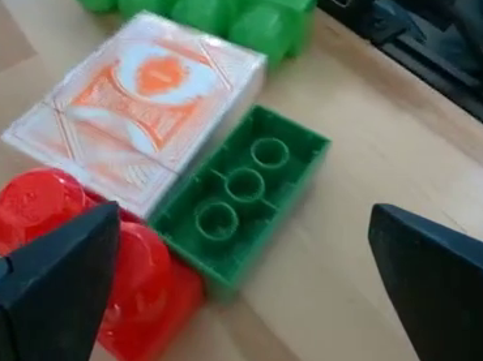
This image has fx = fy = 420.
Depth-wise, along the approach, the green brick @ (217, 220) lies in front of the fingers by 1.6 cm.
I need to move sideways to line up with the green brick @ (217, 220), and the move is 0.9 cm left.
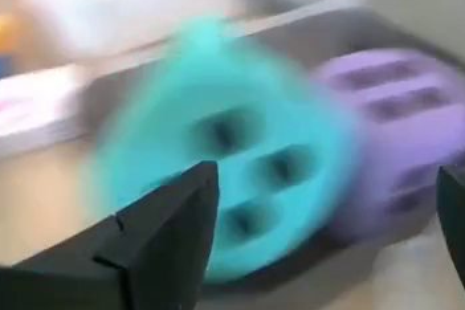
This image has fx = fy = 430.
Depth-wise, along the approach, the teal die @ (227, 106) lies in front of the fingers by 3.8 cm.
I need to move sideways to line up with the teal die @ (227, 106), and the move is 3.1 cm left.
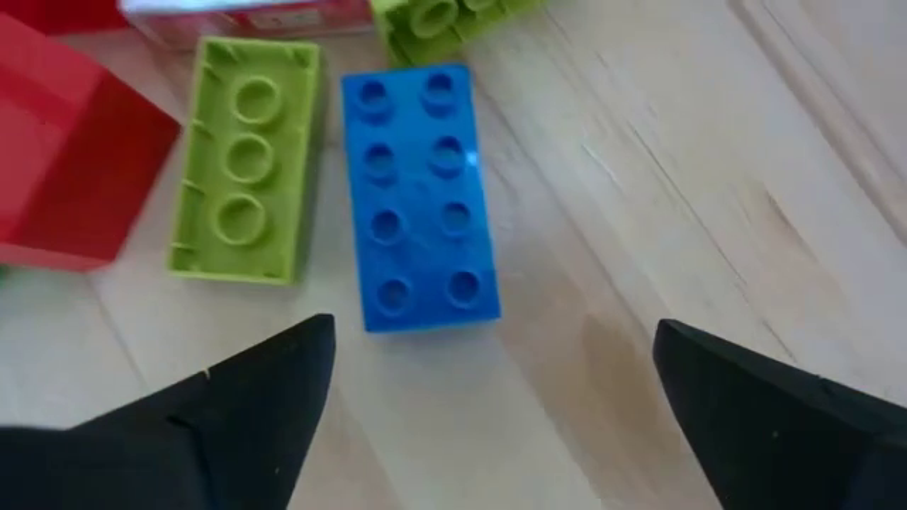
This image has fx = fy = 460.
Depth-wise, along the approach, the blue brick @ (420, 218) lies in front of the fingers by 0.8 cm.
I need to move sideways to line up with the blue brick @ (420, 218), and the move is 1.8 cm left.
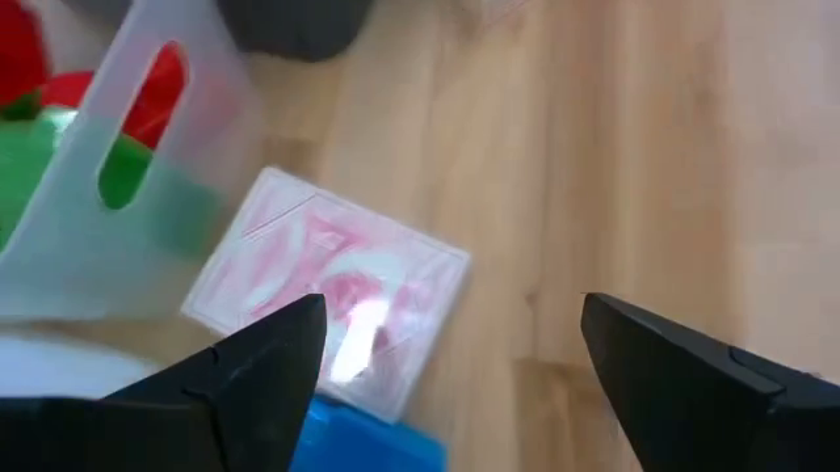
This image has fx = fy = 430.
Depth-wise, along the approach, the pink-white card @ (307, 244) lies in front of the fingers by 5.6 cm.
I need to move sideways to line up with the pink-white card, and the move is 5.4 cm left.
